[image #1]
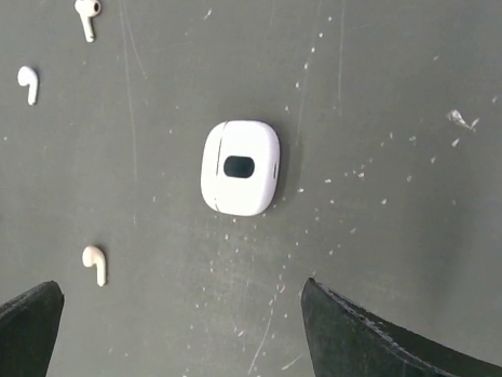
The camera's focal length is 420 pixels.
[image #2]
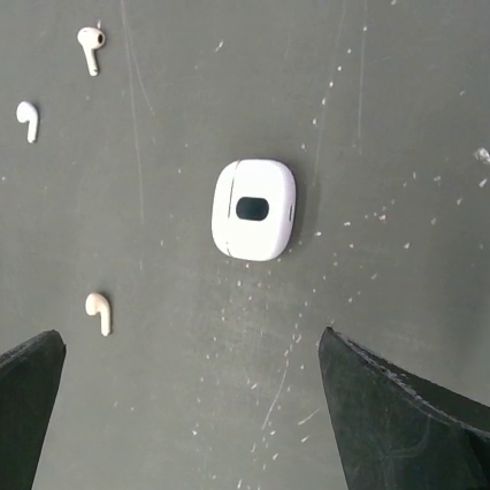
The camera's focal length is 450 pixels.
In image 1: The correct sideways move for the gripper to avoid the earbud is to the right.
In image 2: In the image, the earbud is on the left.
